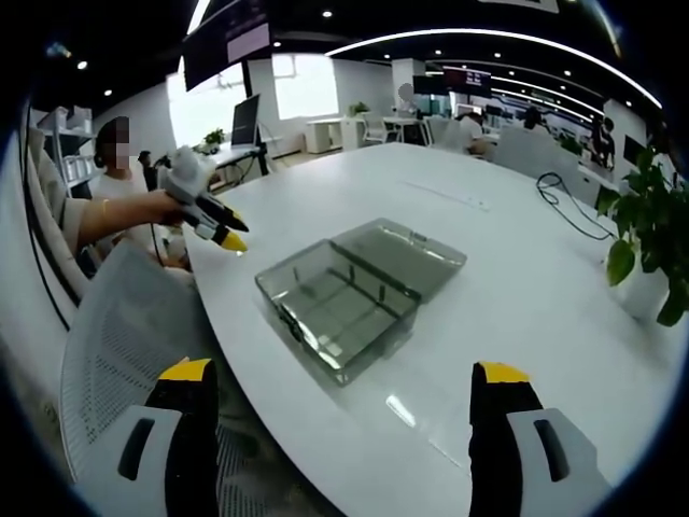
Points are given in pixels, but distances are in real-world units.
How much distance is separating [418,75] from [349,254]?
3.989 m

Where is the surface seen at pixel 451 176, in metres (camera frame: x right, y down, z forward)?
(0.352, -0.290, 0.657)

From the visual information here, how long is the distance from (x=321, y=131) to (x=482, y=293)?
473.9 centimetres

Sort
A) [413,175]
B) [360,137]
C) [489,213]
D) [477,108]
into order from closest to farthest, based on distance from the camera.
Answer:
[489,213] < [413,175] < [477,108] < [360,137]

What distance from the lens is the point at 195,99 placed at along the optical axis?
2.832 metres

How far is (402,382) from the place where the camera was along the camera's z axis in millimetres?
194

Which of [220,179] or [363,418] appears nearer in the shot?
[363,418]

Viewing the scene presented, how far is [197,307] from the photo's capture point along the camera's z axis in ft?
0.987

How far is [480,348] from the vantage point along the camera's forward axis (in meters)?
0.208

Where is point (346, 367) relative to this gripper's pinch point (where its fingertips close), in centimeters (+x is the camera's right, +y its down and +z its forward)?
(-0.3, 2.2, 4.5)

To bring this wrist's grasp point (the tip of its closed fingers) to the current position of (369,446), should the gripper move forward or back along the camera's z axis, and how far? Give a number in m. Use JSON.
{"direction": "forward", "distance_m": 0.022}

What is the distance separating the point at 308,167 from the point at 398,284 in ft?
2.429

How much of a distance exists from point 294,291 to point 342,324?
0.089m

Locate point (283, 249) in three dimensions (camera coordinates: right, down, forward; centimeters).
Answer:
(-10.8, -2.5, 39.2)

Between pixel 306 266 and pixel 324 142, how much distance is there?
15.331 feet

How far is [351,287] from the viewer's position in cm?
30.3

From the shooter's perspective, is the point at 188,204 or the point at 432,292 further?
the point at 188,204

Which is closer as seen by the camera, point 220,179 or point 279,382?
point 279,382

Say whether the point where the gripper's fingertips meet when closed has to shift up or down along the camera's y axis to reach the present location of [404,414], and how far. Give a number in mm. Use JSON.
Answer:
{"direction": "down", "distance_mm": 74}

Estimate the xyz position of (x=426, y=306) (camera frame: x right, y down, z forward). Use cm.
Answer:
(10.1, 5.3, 26.6)

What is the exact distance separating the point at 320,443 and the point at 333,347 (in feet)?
0.345

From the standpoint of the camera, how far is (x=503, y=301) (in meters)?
0.253

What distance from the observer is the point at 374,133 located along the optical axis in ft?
10.590

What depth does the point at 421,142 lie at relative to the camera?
3.610 meters

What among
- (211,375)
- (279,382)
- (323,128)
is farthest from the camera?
(323,128)

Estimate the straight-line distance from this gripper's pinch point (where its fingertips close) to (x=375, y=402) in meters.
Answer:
0.091

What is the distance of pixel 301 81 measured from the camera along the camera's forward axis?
380.1 centimetres
